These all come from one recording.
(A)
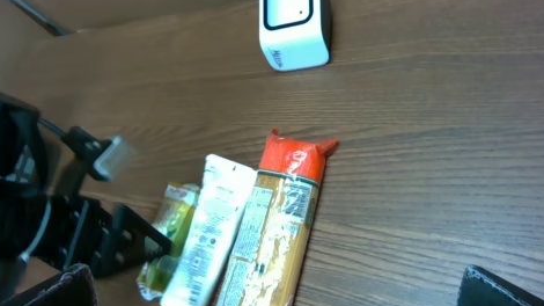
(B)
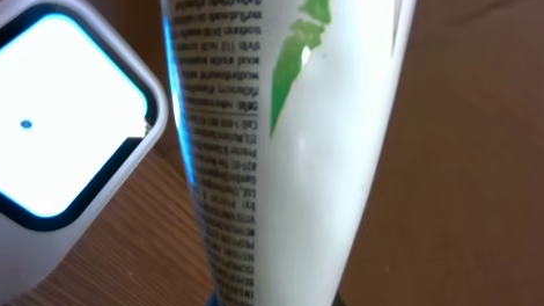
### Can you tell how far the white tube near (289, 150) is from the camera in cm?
5.5 centimeters

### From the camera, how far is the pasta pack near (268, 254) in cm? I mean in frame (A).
40.1 centimeters

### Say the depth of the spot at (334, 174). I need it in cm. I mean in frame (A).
44.5 centimeters

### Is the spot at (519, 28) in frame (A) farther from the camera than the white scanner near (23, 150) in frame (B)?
yes

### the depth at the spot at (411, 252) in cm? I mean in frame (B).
32.4 centimeters

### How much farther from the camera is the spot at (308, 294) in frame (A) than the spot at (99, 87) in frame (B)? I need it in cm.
22.6 centimeters

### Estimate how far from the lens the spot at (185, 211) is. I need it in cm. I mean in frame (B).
30.9 centimeters

